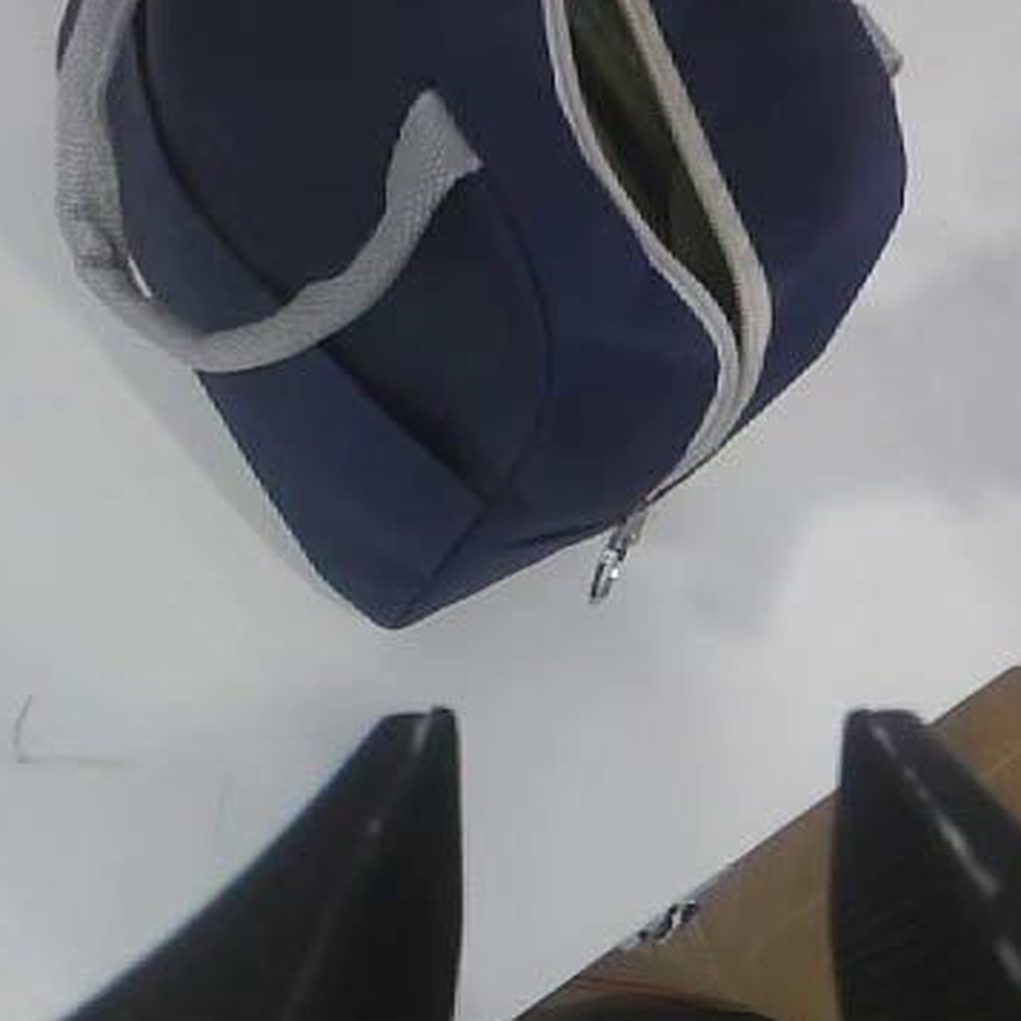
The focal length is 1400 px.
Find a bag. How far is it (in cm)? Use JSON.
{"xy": [487, 178], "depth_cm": 29.3}
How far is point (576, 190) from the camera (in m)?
0.293
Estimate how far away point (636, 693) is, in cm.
49.9
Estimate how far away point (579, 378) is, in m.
0.318
